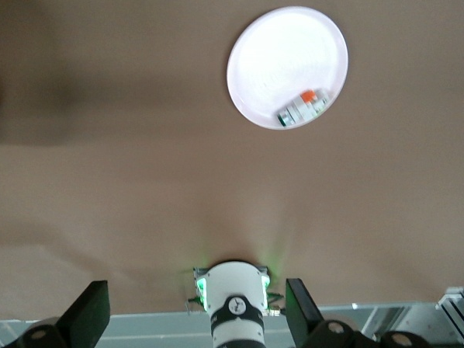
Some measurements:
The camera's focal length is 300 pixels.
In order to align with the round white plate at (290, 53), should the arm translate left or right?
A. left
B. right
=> B.
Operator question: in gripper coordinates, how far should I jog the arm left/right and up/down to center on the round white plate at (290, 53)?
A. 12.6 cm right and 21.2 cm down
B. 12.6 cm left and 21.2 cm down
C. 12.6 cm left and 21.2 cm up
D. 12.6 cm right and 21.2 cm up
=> D.
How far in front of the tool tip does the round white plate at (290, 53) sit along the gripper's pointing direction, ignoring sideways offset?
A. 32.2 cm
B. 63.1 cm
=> A.
